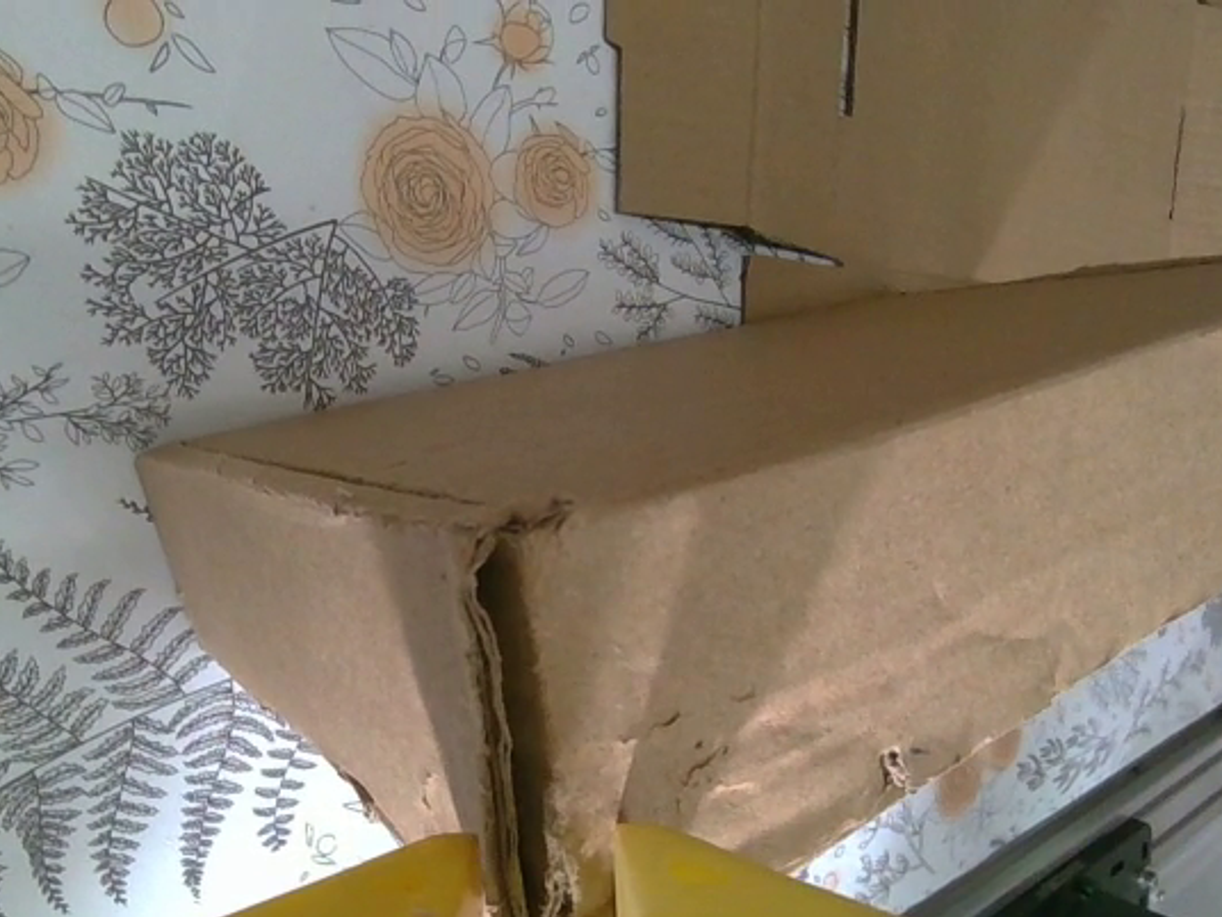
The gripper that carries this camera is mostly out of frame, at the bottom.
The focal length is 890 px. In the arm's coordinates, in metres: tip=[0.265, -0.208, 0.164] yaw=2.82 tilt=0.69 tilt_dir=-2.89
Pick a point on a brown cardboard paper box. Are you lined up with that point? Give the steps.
Brown cardboard paper box: at (721, 587)
Where the gripper would land if it went straight down: (512, 852)
Offset right in the image ≈ 0.024 m
Offset up in the image ≈ 0.028 m
Image right, in the arm's axes = (cos(yaw), sin(yaw)) = (cos(2.82), sin(2.82)) = (-0.949, 0.316)
Image up, in the arm's axes = (-sin(yaw), cos(yaw)) = (-0.316, -0.949)
Move = offset right × image right + offset up × image up = 0.024 × (-0.949, 0.316) + 0.028 × (-0.316, -0.949) = (-0.032, -0.019) m
New position = tip + move = (0.265, -0.208) + (-0.032, -0.019) = (0.233, -0.227) m
Length of the move = √((-0.032)² + (-0.019)²) = 0.037 m
Lined up (within 0.02 m)? 0.037 ≥ 0.02, so no
